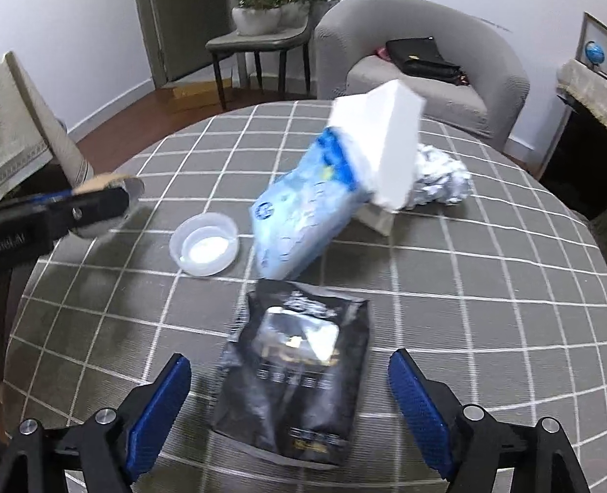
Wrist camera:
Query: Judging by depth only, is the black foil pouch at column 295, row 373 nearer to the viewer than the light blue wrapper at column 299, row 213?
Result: yes
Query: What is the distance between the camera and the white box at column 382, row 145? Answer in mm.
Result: 134 millimetres
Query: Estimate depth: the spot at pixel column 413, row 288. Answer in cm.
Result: 15.6 centimetres
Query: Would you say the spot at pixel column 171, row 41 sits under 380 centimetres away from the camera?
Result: yes
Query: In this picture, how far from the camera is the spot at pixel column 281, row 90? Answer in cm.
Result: 117.5 centimetres
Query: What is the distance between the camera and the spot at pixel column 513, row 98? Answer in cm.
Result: 65.7 centimetres
